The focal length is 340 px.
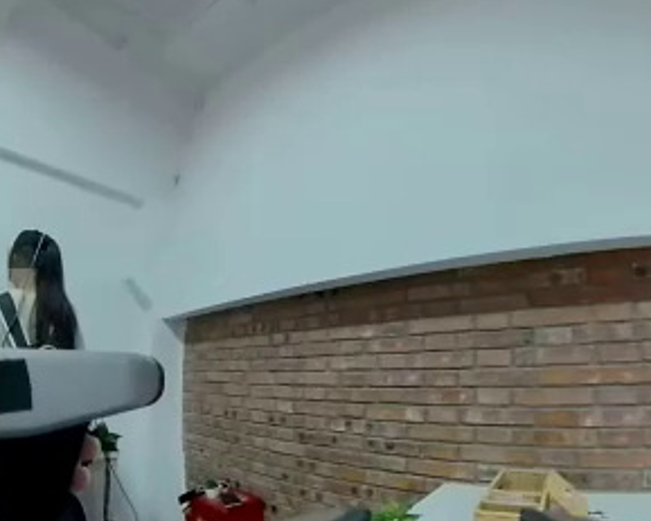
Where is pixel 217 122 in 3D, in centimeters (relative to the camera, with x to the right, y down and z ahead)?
(-68.5, -84.8, 221.4)

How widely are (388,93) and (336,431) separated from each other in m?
1.260

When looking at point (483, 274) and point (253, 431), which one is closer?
point (483, 274)

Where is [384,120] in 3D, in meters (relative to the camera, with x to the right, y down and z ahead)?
(0.188, -0.508, 1.235)

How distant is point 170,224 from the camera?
2240 mm

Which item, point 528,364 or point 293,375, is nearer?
point 528,364

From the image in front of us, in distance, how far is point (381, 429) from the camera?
102.4 centimetres

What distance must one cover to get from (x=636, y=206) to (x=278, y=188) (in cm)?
129.9

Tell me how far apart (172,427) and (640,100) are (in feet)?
8.350

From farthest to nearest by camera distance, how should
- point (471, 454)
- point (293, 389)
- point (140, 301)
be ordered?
1. point (140, 301)
2. point (293, 389)
3. point (471, 454)

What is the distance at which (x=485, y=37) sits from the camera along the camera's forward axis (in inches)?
42.46

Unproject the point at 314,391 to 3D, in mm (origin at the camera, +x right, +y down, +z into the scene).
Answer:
(-61, 489, 1265)

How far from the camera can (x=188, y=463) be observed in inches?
70.43

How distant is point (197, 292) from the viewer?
1.768m

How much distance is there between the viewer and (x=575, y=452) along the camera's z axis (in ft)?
2.005

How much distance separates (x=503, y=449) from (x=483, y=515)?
41.3 centimetres

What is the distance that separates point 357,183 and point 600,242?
80.3 cm

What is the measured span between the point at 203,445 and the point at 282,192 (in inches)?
52.46

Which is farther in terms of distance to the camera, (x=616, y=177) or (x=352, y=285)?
(x=352, y=285)

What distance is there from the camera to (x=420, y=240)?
978 mm

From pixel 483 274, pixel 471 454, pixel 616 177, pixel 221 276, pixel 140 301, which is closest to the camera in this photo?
pixel 616 177

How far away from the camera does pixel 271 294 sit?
54.76 inches

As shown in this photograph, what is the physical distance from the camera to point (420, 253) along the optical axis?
96.5 cm
